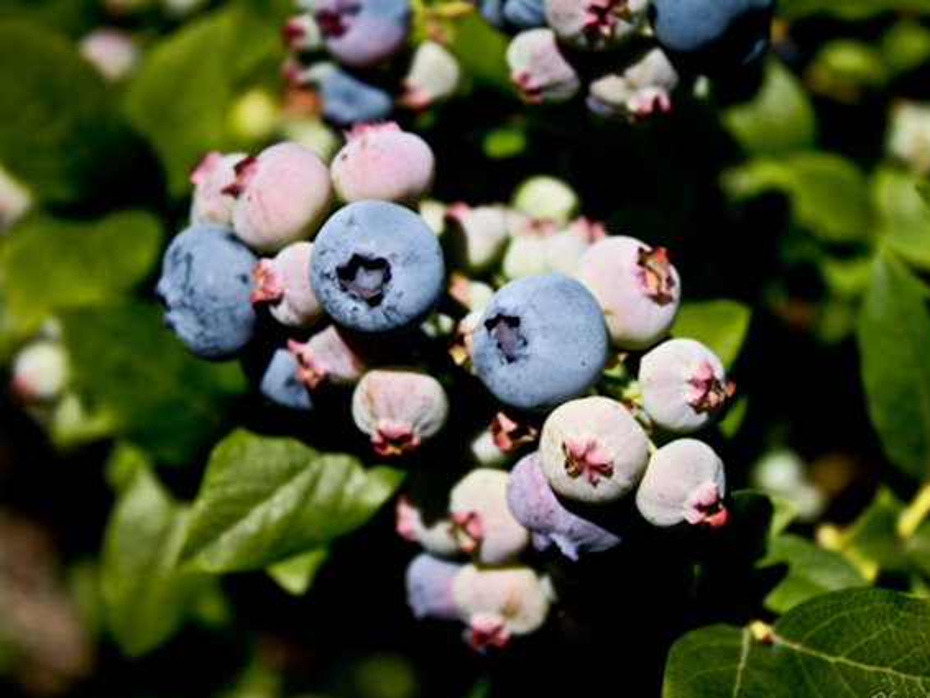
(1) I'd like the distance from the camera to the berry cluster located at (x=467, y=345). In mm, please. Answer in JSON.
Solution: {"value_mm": 179}
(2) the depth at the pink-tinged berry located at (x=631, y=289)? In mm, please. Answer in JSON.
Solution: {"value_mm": 175}
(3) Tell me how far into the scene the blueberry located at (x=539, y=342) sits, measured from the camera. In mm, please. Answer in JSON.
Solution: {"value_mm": 169}
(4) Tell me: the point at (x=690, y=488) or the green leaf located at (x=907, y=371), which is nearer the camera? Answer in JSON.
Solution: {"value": "point at (x=690, y=488)"}
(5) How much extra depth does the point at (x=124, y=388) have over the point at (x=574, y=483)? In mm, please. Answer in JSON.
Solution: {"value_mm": 50}
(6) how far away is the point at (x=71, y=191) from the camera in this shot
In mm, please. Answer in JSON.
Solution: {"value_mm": 243}
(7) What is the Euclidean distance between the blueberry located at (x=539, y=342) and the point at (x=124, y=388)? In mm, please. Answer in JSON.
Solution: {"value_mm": 77}
